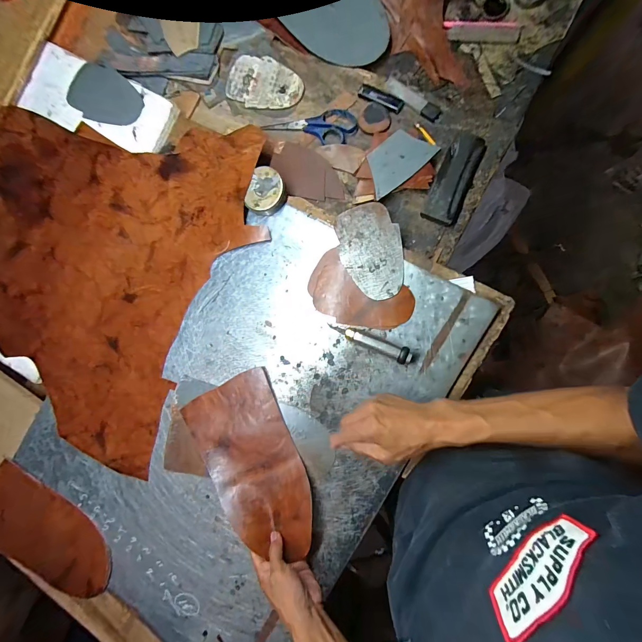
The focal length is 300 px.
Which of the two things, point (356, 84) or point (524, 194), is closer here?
point (356, 84)

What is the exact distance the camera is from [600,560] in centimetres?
15.5

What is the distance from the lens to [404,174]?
1.628 ft

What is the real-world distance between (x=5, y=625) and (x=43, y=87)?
167.9cm

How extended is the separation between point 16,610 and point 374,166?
1.84 metres

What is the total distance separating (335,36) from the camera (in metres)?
0.56

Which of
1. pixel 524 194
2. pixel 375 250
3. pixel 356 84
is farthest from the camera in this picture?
pixel 524 194

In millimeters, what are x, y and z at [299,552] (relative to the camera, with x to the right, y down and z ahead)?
(-32, 348, 451)

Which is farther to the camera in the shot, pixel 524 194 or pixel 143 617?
pixel 524 194

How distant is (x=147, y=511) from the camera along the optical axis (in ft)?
1.77

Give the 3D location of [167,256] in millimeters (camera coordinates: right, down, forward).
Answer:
(-287, -121, 560)

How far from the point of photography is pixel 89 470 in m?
0.56

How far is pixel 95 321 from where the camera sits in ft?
1.87

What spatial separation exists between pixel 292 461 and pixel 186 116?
0.68m

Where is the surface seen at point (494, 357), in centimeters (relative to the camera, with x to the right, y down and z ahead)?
(70.0, 14.8, 121.3)

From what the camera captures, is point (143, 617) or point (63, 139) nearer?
point (143, 617)

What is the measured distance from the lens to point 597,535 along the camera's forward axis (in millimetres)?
165

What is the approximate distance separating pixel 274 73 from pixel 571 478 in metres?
0.74

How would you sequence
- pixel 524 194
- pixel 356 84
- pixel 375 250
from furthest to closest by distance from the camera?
pixel 524 194 > pixel 356 84 > pixel 375 250

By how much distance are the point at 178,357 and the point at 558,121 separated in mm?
1693

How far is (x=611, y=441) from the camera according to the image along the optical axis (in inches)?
11.08

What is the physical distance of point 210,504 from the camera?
521 mm

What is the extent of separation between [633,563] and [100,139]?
85.3cm
